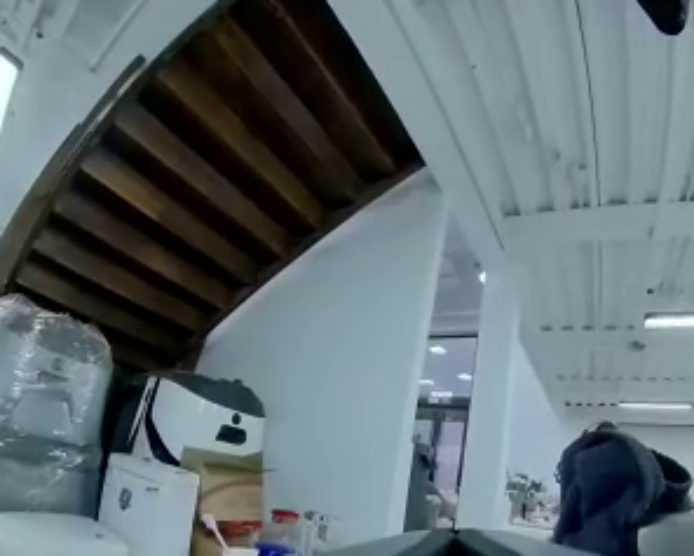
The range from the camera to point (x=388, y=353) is 1.6 m.
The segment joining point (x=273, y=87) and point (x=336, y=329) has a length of 1.2 m.
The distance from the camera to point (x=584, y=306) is 2.9 m.
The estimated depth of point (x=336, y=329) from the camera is 1.9 m.
